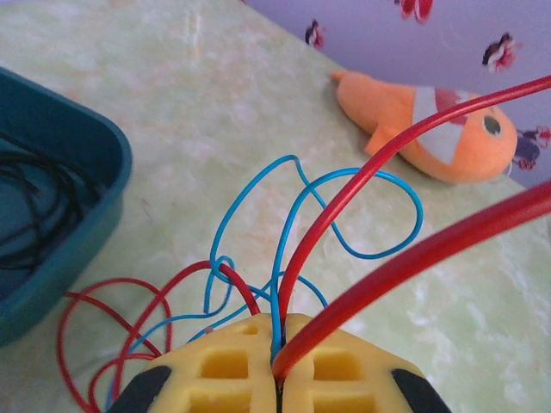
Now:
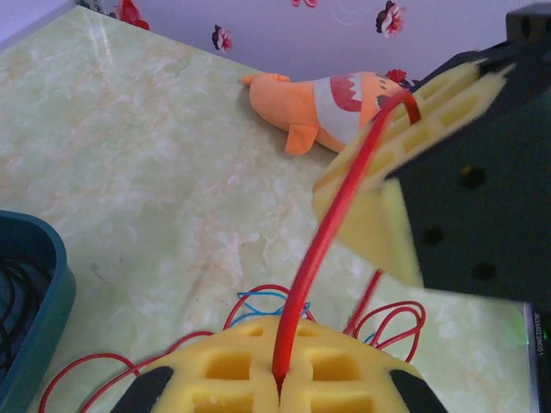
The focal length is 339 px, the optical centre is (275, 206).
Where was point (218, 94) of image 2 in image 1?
[305, 79]
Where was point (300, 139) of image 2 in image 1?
[385, 141]
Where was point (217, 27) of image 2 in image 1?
[314, 23]
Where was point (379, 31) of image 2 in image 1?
[484, 63]
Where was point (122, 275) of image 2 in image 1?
[171, 220]
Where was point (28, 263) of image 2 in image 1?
[80, 176]
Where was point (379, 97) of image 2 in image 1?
[486, 117]
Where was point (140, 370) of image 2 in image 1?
[167, 325]
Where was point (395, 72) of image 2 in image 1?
hidden
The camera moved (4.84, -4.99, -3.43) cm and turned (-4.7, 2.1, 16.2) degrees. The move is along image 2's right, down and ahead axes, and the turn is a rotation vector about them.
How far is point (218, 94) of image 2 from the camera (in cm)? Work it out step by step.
In image 1: (305, 79)
Lens distortion: small
Without the rotation = (305, 79) rotated by (4.7, -2.1, -16.2) degrees = (252, 45)
Parallax in y = 45 - 94 = -49 px
Pixels from centre = 45 - 206 = -161 px
Depth = (focal length * move down - pixels from centre * move ahead) / parallax = (339 * (-4.99) - (-161) * (-3.43)) / (-49) = (-1691.61 - 552.23) / (-49) = -2243.84 / (-49) = 45.8 cm
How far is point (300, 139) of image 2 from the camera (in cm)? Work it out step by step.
In image 1: (385, 141)
Lens distortion: small
Without the rotation = (385, 141) rotated by (4.7, -2.1, -16.2) degrees = (347, 86)
Parallax in y = 86 - 139 = -53 px
Pixels from centre = 86 - 206 = -120 px
Depth = (focal length * move down - pixels from centre * move ahead) / parallax = (339 * (-4.99) - (-120) * (-3.43)) / (-53) = (-1691.61 - 411.6) / (-53) = -2103.21 / (-53) = 39.7 cm
